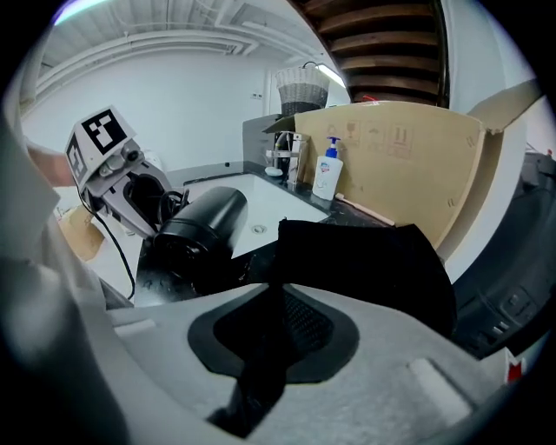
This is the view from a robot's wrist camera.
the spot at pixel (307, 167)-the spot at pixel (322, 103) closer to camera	spot at pixel (307, 167)
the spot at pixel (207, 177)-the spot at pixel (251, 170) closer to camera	spot at pixel (207, 177)
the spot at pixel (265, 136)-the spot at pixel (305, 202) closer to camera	spot at pixel (305, 202)
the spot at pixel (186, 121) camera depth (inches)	59
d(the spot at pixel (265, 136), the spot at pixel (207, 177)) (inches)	21
